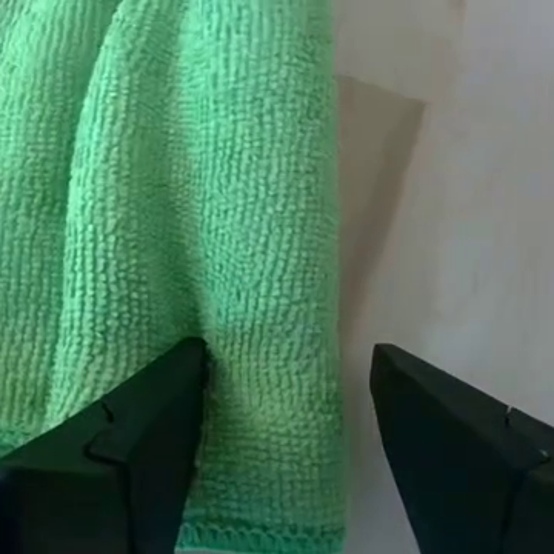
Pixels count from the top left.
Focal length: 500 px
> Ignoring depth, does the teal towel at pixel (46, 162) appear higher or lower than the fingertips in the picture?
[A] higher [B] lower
[A] higher
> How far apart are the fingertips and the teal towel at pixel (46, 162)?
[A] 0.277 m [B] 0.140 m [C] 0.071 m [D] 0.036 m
[C] 0.071 m
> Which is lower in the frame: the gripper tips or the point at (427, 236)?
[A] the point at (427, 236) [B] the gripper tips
[B] the gripper tips
